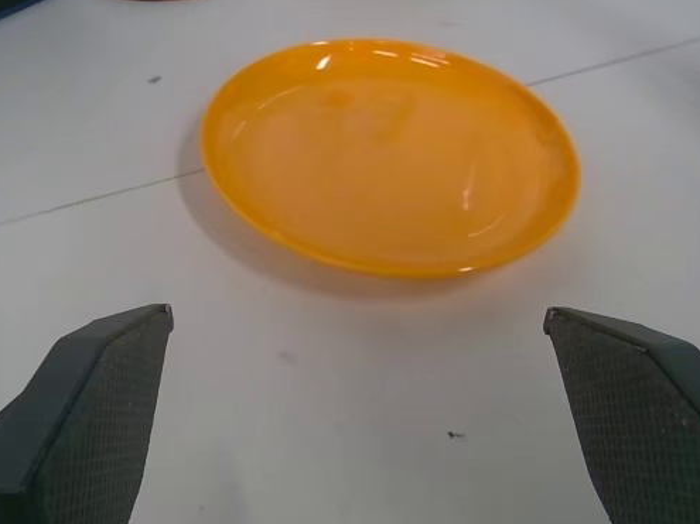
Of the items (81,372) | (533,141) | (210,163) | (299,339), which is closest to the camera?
(81,372)

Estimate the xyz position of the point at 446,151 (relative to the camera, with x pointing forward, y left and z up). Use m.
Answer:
(0.324, -0.054, 0.063)

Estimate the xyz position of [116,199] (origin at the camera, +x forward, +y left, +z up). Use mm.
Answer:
(280, 120, 32)

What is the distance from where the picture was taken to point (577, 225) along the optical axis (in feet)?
0.97

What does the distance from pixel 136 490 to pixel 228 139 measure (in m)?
0.25

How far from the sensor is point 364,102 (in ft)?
1.15

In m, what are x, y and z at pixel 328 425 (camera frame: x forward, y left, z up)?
(0.205, 0.008, -0.061)

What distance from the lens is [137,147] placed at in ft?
1.02

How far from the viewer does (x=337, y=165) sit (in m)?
0.31

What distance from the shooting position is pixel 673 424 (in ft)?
0.23

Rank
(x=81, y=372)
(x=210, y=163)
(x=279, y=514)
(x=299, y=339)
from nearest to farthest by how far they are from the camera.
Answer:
(x=81, y=372), (x=279, y=514), (x=299, y=339), (x=210, y=163)

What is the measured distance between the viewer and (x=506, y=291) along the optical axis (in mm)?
258

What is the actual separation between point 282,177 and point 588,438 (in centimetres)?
22.8

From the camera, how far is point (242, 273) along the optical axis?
0.825 feet

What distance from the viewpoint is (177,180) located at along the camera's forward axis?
293 mm

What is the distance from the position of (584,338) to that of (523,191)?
0.22 metres

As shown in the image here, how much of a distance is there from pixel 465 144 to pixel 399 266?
11.5 centimetres

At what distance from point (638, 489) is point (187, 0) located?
477 millimetres

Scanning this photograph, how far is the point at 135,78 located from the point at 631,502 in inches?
14.57

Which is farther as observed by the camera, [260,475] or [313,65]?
[313,65]

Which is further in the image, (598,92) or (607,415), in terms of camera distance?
(598,92)

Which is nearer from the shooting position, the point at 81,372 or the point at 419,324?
the point at 81,372

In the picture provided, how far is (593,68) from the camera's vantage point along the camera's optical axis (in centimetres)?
41.6
